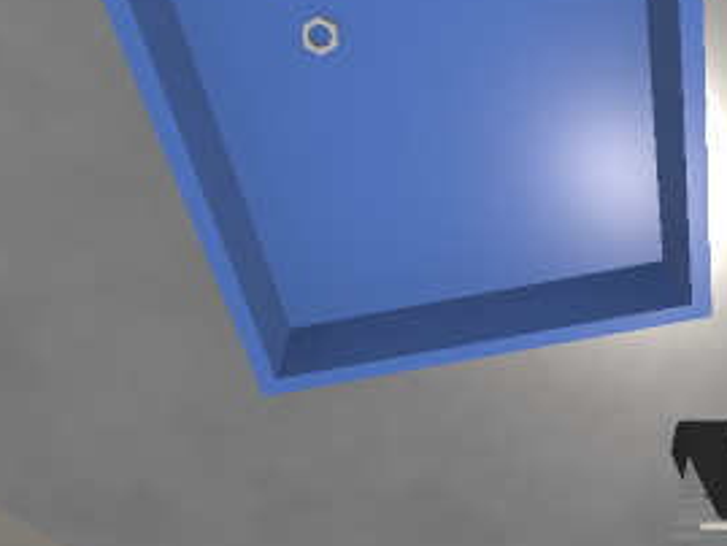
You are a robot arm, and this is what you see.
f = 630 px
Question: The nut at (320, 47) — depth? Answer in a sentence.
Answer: Seen from the camera, the nut at (320, 47) lies at a depth of 17.9 cm.

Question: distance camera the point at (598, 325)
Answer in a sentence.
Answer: As far as I can tell, the point at (598, 325) is 19.7 cm from the camera.

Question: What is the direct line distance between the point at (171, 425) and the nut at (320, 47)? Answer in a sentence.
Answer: In the real scene, the point at (171, 425) and the nut at (320, 47) are separated by 16.8 cm, point to point.

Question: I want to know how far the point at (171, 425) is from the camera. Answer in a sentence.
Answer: Measured from the camera, the point at (171, 425) is 27.3 cm away.

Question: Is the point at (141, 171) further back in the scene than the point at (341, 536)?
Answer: no

